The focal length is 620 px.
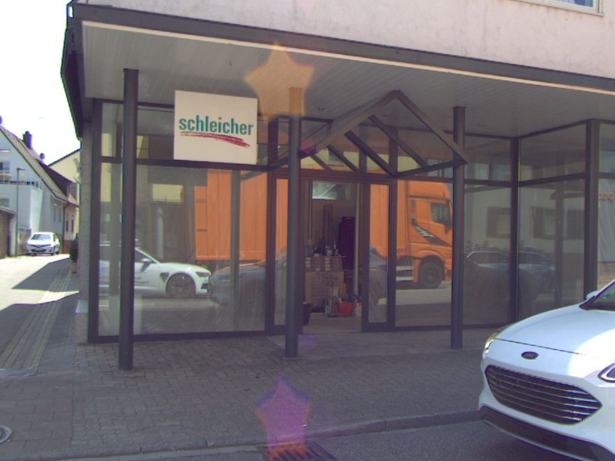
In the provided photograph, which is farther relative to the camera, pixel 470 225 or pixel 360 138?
pixel 470 225

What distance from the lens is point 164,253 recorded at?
28.6ft

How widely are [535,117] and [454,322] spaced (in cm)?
349

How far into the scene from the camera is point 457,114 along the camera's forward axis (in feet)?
28.3

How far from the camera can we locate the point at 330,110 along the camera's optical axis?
30.7 feet

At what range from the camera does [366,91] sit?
8.11m

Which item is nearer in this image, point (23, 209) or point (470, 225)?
point (470, 225)

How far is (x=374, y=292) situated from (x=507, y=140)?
357cm

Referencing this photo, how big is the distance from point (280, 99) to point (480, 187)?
13.7 ft

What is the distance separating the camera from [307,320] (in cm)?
1048

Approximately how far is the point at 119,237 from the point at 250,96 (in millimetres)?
2755

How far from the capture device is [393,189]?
9911 mm

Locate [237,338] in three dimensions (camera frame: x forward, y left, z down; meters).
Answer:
(8.65, 0.98, 1.46)

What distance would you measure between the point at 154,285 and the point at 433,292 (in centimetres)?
454

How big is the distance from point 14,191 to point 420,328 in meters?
39.1

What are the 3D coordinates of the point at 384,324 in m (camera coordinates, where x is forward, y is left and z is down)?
(9.82, -1.23, 1.45)

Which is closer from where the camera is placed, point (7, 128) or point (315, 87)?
point (315, 87)

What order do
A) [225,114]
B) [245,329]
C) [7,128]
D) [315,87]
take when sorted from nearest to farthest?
[225,114] → [315,87] → [245,329] → [7,128]

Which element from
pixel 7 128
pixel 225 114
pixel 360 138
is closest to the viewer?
pixel 225 114

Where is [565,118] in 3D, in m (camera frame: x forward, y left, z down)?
(9.54, -4.00, -1.66)

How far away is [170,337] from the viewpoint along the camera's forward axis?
337 inches

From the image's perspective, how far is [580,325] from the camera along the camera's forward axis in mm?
4488

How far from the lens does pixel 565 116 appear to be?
9.44m
